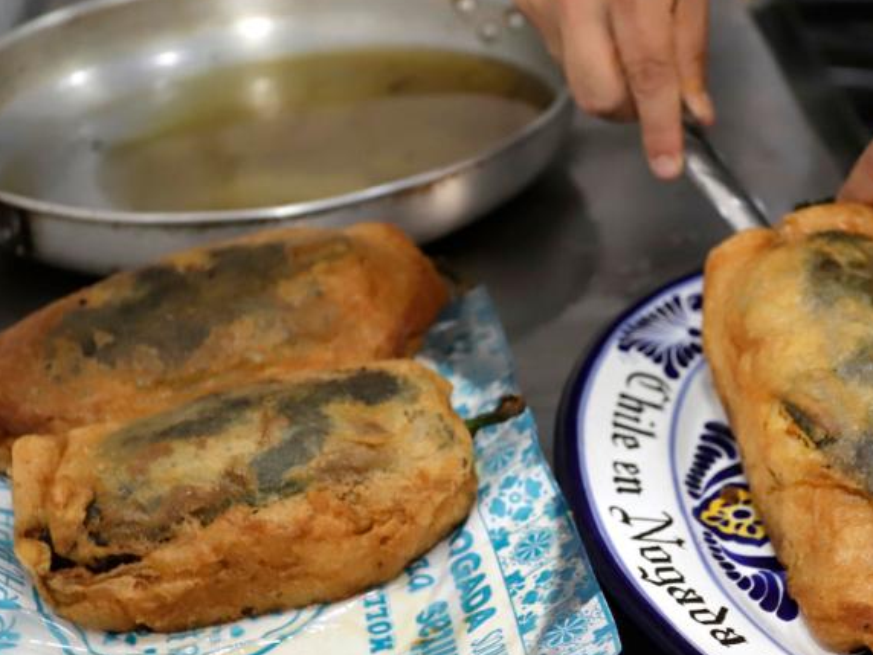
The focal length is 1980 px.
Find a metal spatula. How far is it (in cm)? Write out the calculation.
Position in the image: (718, 180)
Opposite edges: (684, 118), (753, 228)
Apparent span = √((753 − 684)² + (228 − 118)²) = 130 px
True span ≈ 5.5 cm
Distance from the camera = focal length × true span ÷ apparent span = 1980 × 5.5 ÷ 130 = 83.8 cm
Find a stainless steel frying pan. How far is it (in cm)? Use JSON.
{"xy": [186, 38], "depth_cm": 102.7}
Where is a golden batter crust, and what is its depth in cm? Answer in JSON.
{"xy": [185, 336], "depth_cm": 80.2}
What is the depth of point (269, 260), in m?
0.826
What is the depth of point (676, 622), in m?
0.703
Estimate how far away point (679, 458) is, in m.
0.788
